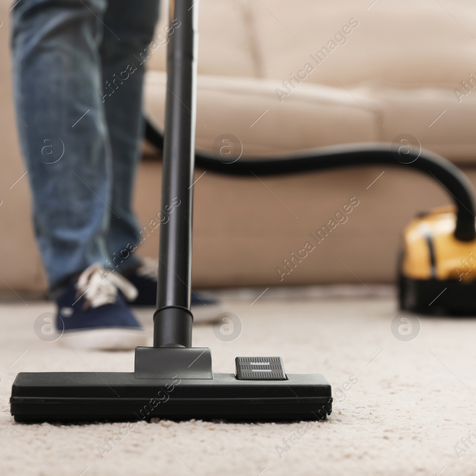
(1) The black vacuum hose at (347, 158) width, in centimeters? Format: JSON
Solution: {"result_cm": 3.9}
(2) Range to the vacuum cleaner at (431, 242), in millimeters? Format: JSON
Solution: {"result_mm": 1618}
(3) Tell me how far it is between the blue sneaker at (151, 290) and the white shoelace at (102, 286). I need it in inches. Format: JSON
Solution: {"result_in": 10.1}
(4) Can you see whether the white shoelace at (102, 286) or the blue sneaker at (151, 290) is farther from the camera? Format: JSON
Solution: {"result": "blue sneaker"}
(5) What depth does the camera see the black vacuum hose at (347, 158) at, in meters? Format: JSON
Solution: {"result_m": 1.714}
